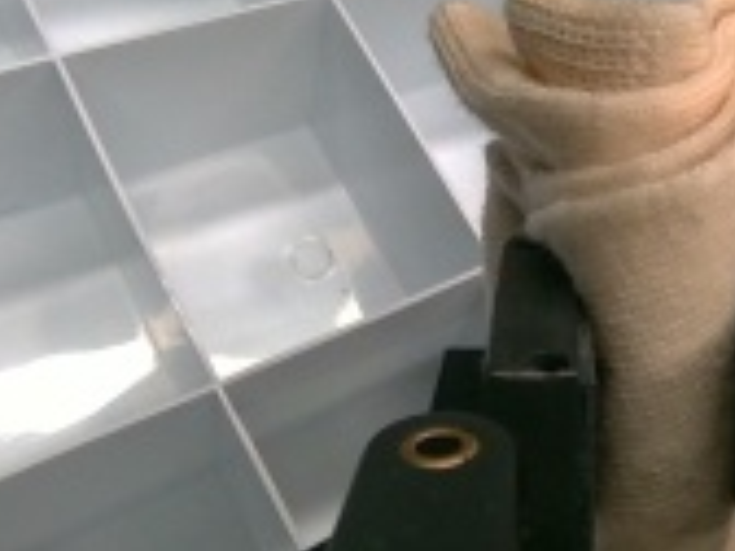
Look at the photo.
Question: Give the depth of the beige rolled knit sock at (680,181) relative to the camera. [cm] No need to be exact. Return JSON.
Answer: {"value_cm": 8}

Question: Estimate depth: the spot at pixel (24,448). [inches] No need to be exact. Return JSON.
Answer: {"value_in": 9}

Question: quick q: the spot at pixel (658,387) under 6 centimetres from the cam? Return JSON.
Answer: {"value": false}

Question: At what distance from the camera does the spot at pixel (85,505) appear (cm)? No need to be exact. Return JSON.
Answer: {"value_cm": 21}

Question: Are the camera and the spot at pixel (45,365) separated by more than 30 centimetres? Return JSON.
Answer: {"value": false}

